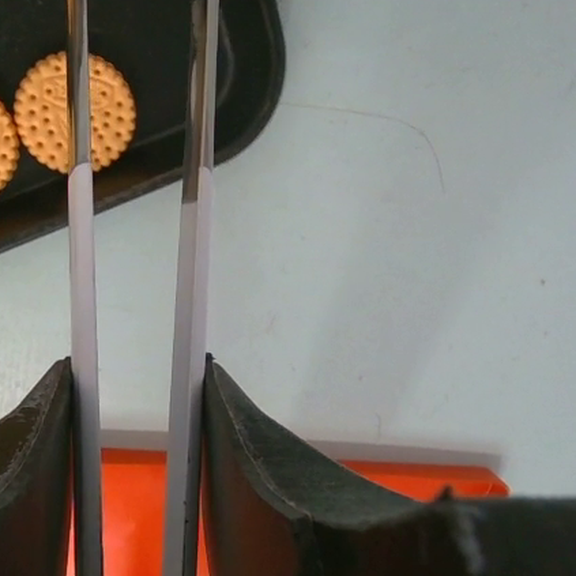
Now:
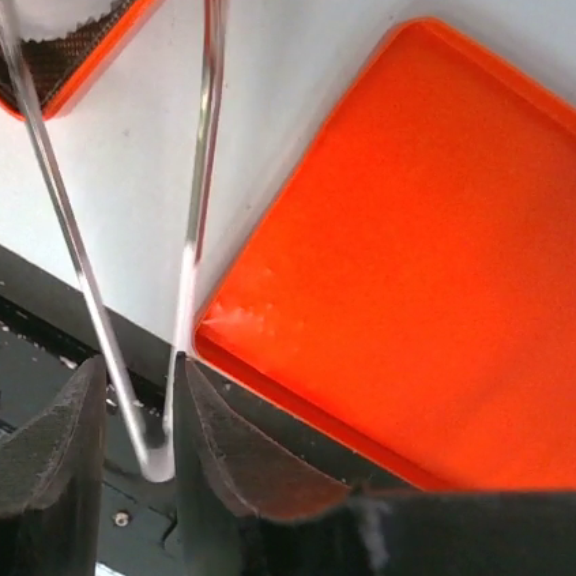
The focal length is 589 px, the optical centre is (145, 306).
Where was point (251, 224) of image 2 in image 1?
out of view
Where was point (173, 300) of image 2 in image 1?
out of view
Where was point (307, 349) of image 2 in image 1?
out of view
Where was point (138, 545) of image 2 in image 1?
out of view
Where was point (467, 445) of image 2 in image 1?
out of view
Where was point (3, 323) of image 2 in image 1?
out of view
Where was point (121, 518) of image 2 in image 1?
out of view
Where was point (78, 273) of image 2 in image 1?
out of view
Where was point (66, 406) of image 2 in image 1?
on the gripper
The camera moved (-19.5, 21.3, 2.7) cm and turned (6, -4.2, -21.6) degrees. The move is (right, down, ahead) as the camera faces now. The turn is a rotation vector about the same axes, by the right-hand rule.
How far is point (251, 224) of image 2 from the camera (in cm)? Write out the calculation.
Same point in image 1: out of view, so can't triangulate
Depth ≈ 31.4 cm
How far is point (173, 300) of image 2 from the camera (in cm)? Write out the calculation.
Same point in image 1: out of view, so can't triangulate
Depth ≈ 33.0 cm
